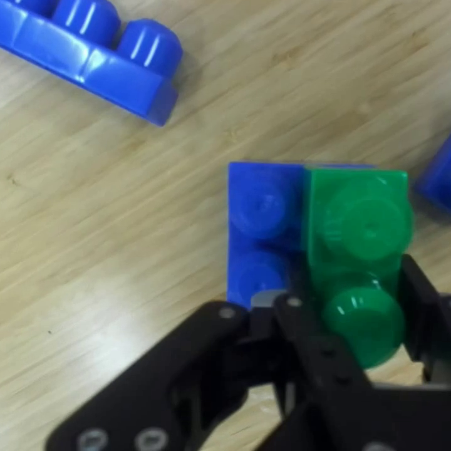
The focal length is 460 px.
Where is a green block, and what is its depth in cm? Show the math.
Position in the image: (359, 212)
Edges: (308, 266), (399, 268)
Size in pixels = √((399 − 308)² + (268 − 266)²) = 91 px
Actual size ≈ 2.9 cm
Depth = focal length × actual size / size in pixels = 460 × 2.9 / 91 = 14.7 cm
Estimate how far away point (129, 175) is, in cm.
23.2
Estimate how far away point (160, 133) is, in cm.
22.8
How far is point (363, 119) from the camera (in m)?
0.219
